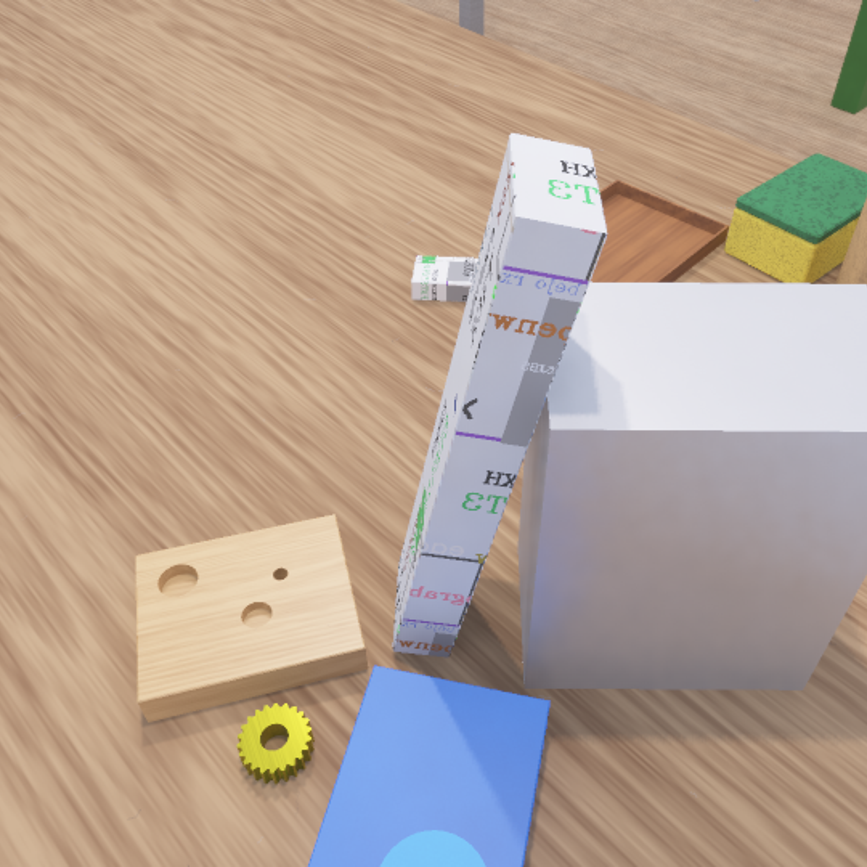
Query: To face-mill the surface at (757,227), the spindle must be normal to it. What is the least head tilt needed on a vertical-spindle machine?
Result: 88°
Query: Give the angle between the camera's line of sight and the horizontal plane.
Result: 45°
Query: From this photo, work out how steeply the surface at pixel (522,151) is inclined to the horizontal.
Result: 11°
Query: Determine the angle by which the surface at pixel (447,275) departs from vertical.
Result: 88°
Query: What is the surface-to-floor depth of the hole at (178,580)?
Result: 6 millimeters
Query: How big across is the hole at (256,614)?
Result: 12 millimeters
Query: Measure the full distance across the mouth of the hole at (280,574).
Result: 6 millimeters
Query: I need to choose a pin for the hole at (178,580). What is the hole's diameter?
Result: 16 millimeters
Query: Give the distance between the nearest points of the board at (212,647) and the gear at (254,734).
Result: 10 millimeters
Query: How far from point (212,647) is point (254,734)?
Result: 37 millimeters
